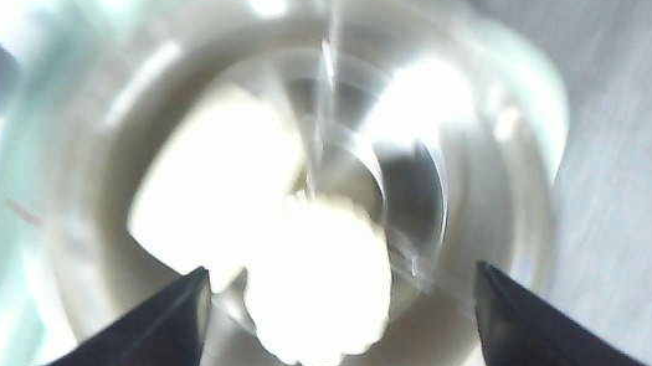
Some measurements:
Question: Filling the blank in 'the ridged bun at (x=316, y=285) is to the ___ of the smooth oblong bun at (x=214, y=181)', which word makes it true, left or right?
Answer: right

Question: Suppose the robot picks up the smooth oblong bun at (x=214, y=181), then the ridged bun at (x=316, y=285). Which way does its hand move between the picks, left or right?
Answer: right

